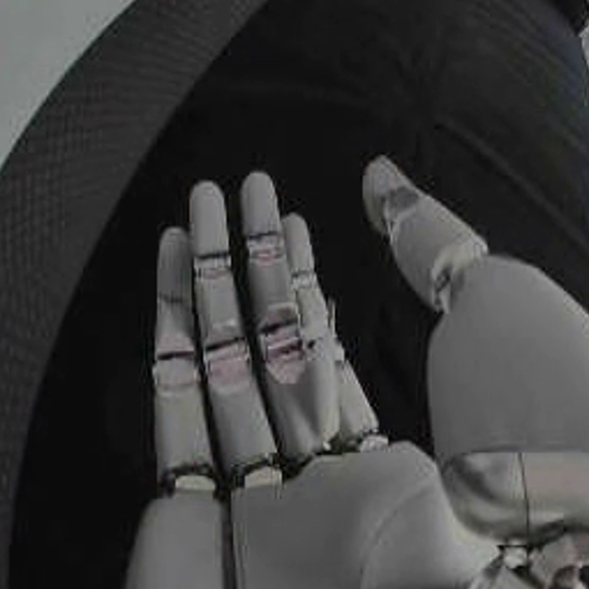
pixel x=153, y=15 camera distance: 20.4 centimetres
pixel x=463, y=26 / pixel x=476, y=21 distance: 13.8 centimetres
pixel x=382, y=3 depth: 93.9 centimetres
